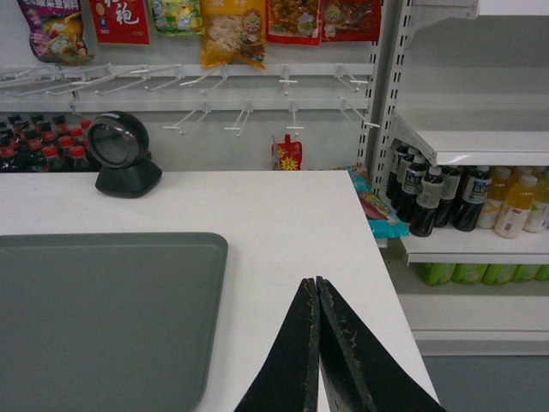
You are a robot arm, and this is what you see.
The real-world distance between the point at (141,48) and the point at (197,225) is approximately 68.6 centimetres.
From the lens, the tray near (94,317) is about 37.4 centimetres away.
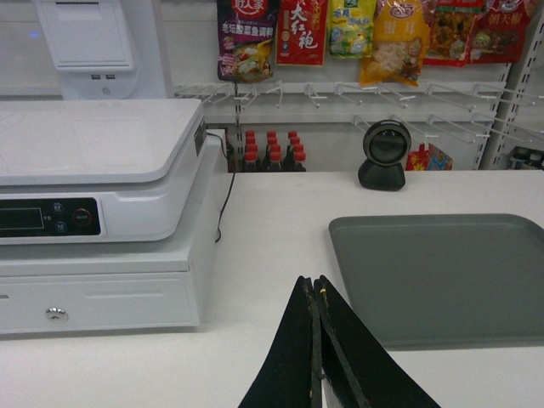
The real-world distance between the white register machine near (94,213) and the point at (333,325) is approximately 29.3 centimetres.
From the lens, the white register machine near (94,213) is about 30.9 centimetres away.
